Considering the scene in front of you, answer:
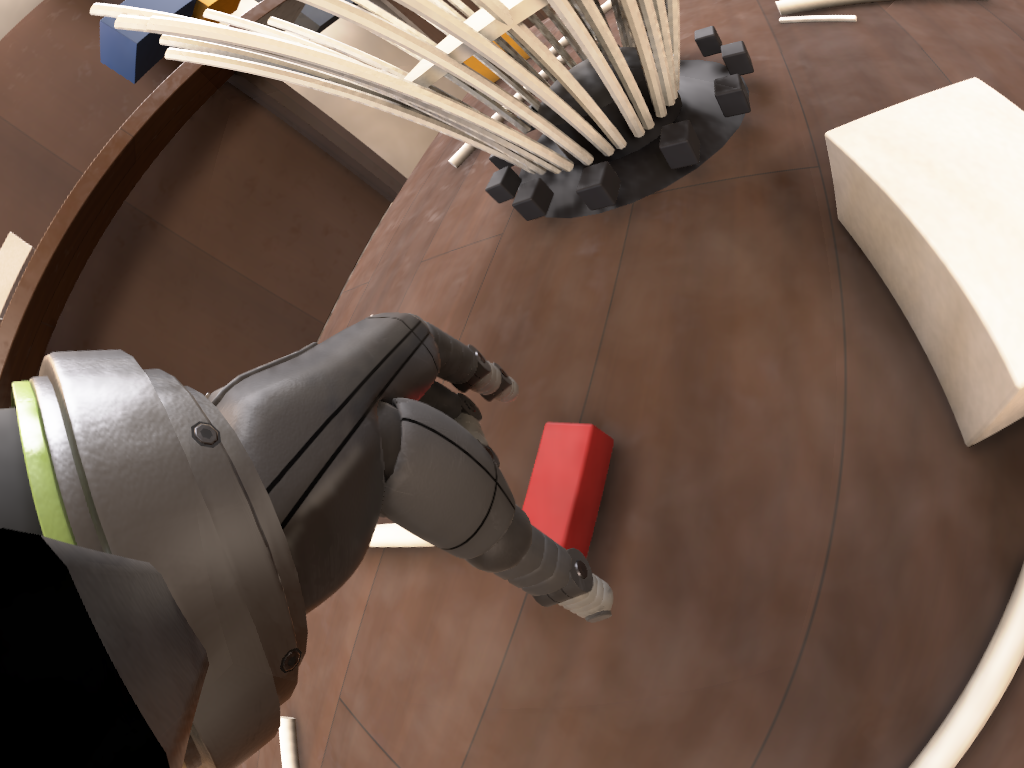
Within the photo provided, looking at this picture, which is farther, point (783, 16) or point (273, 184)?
point (273, 184)

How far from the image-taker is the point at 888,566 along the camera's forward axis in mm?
100

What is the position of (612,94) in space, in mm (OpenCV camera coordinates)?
(68, -196, 226)

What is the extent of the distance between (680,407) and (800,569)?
0.321ft

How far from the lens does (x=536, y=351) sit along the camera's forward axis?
27.8 cm

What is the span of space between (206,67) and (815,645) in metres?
1.353

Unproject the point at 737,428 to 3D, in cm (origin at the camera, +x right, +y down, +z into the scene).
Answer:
(10.4, 2.0, 17.0)

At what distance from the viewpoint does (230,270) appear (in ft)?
3.222

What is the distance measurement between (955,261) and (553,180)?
339mm

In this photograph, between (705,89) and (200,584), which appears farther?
(705,89)

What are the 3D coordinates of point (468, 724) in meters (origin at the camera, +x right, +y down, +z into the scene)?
(-0.025, 0.197, 0.181)

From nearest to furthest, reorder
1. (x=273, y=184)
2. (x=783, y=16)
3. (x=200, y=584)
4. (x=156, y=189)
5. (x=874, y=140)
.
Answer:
(x=200, y=584)
(x=874, y=140)
(x=783, y=16)
(x=156, y=189)
(x=273, y=184)

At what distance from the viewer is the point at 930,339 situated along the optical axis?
107mm

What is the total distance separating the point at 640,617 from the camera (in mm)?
160

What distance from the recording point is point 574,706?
15.5cm

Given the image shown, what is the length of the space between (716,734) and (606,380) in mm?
191

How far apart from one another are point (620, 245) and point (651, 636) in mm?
239

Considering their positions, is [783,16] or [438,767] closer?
[438,767]

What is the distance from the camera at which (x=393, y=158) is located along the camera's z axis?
72.03 inches

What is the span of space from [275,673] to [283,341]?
1.284 meters

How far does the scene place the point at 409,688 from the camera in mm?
218

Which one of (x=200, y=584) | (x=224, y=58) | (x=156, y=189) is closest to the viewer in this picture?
(x=200, y=584)

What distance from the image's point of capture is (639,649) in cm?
15.2
